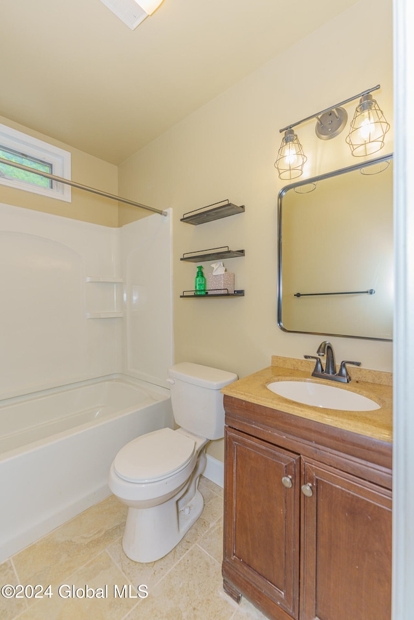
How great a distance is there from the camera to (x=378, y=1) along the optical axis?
3.71 feet

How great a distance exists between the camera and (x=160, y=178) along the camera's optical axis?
2.22 m

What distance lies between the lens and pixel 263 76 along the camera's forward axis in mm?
1520

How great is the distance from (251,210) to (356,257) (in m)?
0.67

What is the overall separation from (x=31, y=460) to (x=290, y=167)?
2.08 metres

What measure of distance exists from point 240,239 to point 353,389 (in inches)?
40.7

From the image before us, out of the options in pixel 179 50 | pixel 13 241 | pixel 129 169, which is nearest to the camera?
pixel 179 50

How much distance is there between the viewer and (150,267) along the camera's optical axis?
2.31 meters

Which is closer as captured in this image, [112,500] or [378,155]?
[378,155]

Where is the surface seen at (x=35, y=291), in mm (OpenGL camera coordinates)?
(-1416, 153, -2139)

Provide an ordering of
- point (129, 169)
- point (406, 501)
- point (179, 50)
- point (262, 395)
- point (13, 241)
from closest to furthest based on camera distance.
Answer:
point (406, 501), point (262, 395), point (179, 50), point (13, 241), point (129, 169)

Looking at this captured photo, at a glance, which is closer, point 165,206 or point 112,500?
point 112,500

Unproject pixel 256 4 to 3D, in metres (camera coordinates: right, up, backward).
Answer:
(0.23, 1.44, -1.21)

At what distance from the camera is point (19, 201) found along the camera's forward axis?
206 centimetres

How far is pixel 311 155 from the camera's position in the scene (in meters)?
1.33

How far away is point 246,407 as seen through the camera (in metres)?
1.04

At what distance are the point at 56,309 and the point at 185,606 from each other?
2.11m

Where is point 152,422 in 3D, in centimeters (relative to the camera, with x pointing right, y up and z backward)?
(-41, -86, -196)

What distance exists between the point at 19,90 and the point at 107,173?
98cm

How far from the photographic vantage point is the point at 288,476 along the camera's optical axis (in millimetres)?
906

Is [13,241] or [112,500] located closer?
[112,500]

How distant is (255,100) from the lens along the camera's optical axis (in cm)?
156

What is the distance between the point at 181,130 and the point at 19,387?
2.38 meters
